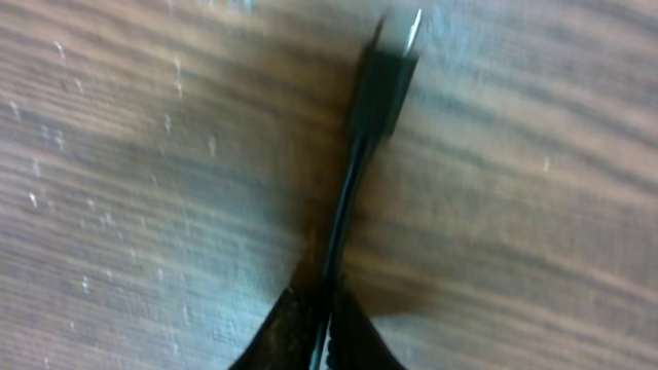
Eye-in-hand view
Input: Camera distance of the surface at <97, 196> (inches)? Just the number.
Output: 3.7
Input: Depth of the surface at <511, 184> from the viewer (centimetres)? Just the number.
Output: 8.8
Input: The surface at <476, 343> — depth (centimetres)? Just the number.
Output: 10.1
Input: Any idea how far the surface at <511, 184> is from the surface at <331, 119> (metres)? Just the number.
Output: 0.051
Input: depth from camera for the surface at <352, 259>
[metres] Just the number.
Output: 0.096
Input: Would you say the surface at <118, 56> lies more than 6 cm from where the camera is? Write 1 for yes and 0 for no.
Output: 1
